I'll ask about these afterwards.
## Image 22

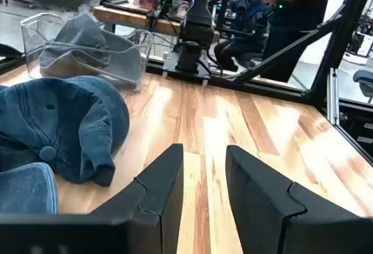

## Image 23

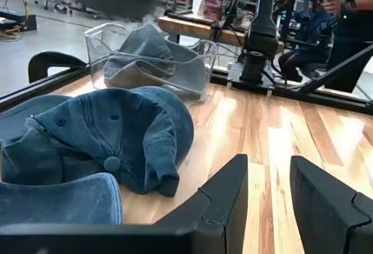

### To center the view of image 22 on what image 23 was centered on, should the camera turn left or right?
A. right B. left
B.

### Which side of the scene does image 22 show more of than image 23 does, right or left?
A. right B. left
A.

